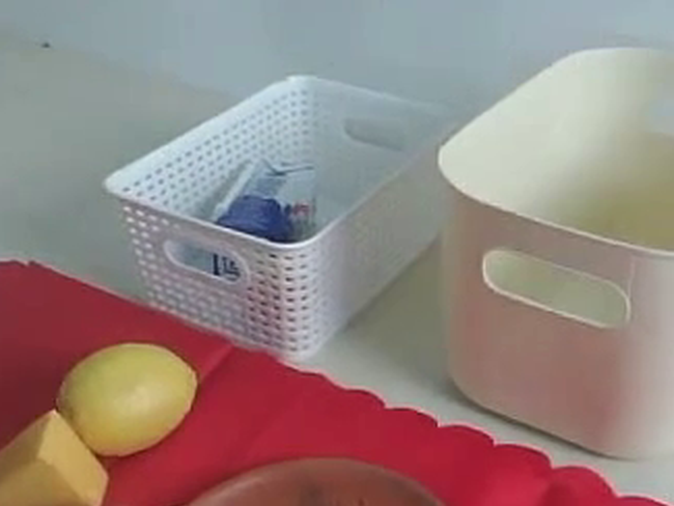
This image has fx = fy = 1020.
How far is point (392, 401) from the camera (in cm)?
59.9
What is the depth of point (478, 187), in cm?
59.1
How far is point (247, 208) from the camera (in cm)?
66.9
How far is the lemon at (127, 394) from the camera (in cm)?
52.6
